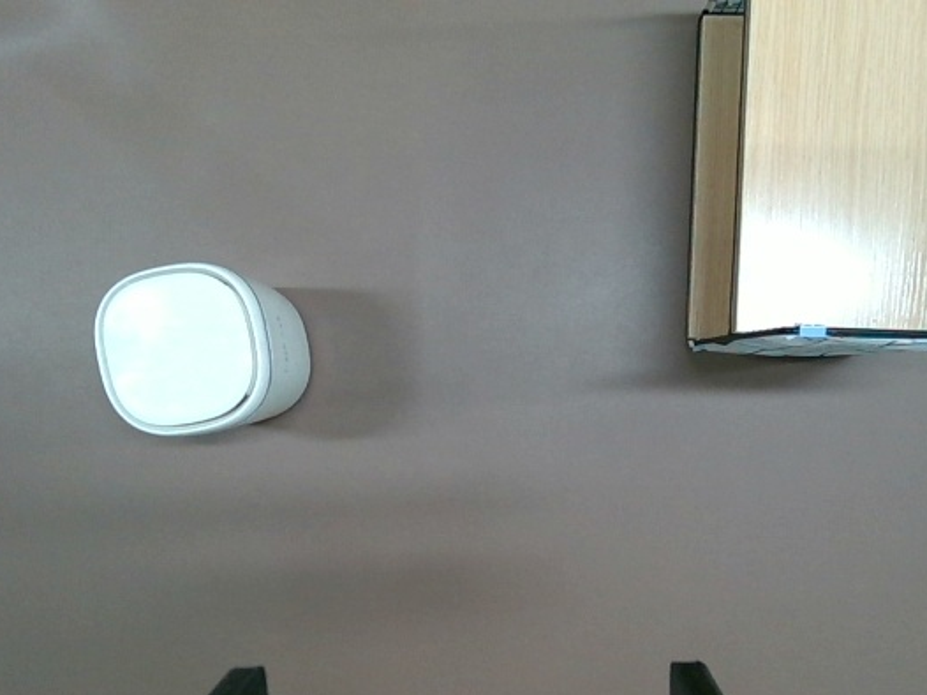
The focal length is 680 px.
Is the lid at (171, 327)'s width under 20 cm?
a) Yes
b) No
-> a
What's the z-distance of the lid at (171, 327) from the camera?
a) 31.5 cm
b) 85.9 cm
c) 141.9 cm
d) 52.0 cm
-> d
